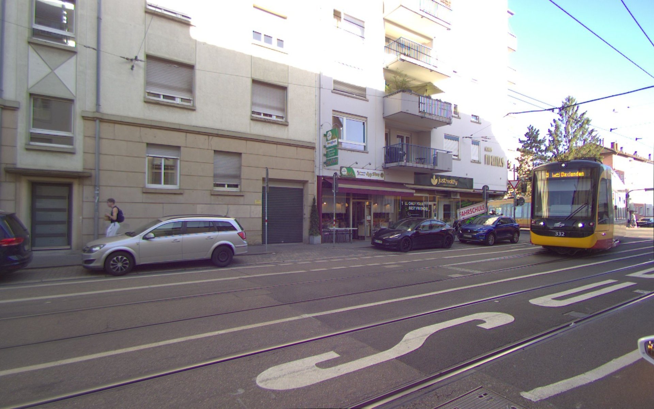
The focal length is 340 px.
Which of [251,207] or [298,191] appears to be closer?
[251,207]

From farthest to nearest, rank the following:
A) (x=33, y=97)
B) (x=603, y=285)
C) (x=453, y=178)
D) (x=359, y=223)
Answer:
1. (x=453, y=178)
2. (x=359, y=223)
3. (x=33, y=97)
4. (x=603, y=285)

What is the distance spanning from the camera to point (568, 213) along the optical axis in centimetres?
1215

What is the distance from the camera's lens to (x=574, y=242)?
38.8 feet

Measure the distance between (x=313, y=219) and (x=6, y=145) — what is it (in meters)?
11.2

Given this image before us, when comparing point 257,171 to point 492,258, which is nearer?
point 492,258

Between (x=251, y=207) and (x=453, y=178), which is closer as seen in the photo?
(x=251, y=207)

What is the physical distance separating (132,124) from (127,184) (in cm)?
213

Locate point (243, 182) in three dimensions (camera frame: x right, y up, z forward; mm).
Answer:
(-3752, 1015, 14641)

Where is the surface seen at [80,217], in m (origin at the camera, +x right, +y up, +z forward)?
(-8.51, -0.36, 11.48)

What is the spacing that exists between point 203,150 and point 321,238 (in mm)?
7071

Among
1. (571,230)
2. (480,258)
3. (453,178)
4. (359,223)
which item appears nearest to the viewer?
(480,258)

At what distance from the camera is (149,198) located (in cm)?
1262

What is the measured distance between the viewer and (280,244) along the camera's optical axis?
47.9 feet

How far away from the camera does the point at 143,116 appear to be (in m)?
12.6

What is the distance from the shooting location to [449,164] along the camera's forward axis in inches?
799

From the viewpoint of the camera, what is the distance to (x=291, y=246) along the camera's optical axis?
14.0 metres

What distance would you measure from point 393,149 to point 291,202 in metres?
6.28

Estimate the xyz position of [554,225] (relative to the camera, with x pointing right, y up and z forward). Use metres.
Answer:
(8.18, -0.66, 12.21)

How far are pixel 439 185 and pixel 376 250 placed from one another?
402 inches

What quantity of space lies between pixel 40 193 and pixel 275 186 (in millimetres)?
8504

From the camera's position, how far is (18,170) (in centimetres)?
1063

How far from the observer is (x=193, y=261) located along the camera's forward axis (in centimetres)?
1056
